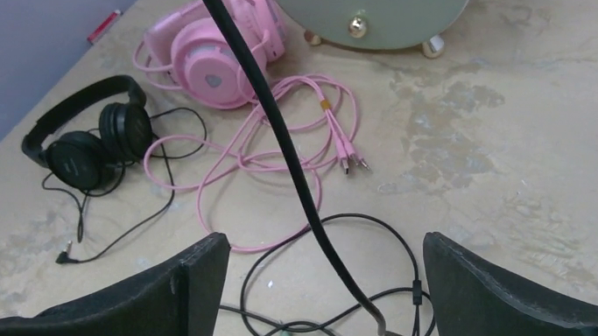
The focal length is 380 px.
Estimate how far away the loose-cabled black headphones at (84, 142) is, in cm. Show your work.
Actual size ≈ 13.6 cm
Opposite edges: (49, 168), (145, 99)
Size in the image = sqrt((145 - 49)^2 + (168 - 99)^2) = 118 px
Depth = focal length * actual size / size in the image = 380 * 13.6 / 118 = 43.8 cm
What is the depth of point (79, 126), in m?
0.522
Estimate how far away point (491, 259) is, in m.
0.338
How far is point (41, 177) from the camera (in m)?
0.494
